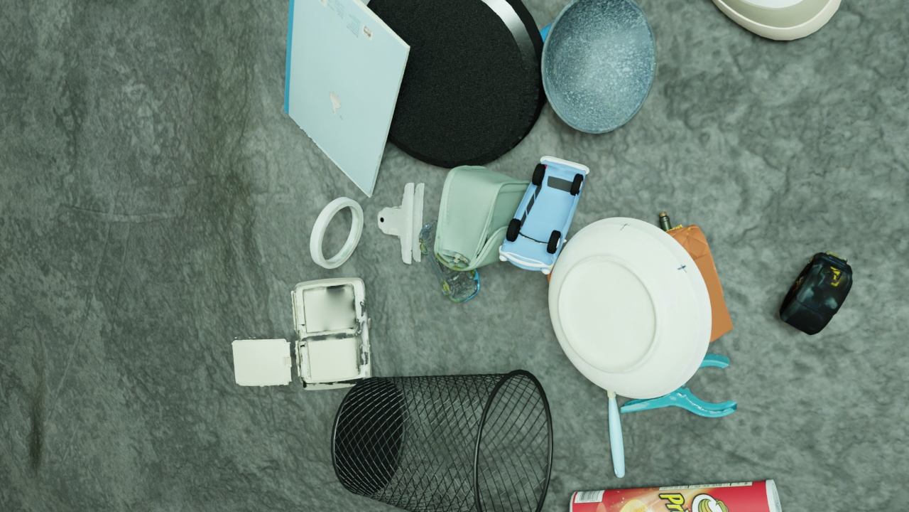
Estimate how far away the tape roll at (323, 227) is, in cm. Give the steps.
Opposite edges: (351, 198), (322, 267)
Actual size ≈ 9.4 cm
Apparent size = √((351 − 322)² + (267 − 198)²) = 75 px
Focal length ≈ 650 px
Depth = focal length × actual size / apparent size = 650 × 9.4 / 75 = 81.5 cm
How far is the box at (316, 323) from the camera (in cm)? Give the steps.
Opposite edges: (232, 344), (370, 344)
Actual size ≈ 18.3 cm
Apparent size = 370 − 232 = 138 px
Depth = focal length × actual size / apparent size = 650 × 18.3 / 138 = 86.2 cm
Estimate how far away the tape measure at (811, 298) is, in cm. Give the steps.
Opposite edges: (840, 257), (796, 328)
Actual size ≈ 7.8 cm
Apparent size = √((840 − 796)² + (328 − 257)²) = 84 px
Depth = focal length × actual size / apparent size = 650 × 7.8 / 84 = 60.4 cm
